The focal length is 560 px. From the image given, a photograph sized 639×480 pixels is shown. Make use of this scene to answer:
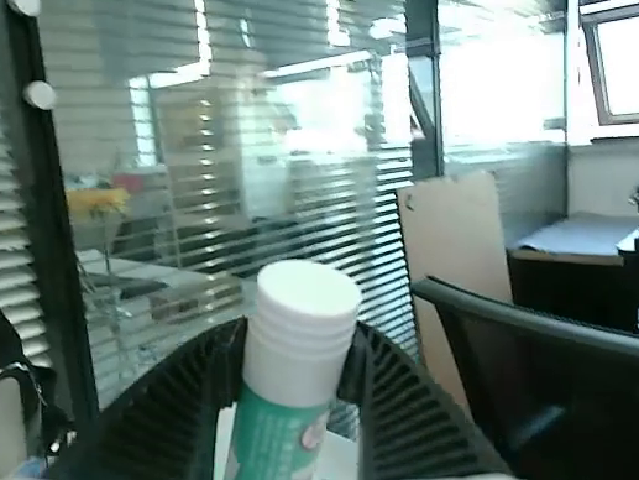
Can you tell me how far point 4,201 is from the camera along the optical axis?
0.630 m

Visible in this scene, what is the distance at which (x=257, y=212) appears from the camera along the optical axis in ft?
3.088

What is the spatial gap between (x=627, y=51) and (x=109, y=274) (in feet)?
5.451

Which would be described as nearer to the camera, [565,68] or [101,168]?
[101,168]

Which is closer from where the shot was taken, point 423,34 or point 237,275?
point 237,275

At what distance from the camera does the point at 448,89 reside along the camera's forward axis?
52.55 inches

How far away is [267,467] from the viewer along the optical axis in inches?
4.93

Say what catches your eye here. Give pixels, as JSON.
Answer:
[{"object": "glue stick", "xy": [291, 370]}]

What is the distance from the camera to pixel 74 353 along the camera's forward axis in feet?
2.266

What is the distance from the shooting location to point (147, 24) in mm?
766

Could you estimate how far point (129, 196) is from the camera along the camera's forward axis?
2.510ft

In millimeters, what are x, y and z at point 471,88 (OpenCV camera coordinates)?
(375, -375, 1413)

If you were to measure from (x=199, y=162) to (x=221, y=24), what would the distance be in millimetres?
218

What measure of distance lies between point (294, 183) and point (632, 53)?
1.289 m

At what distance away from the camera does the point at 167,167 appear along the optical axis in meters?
0.807

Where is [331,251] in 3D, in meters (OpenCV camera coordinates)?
(0.024, 0.023, 1.081)

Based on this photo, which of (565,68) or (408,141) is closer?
(408,141)

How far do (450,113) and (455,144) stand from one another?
75 mm
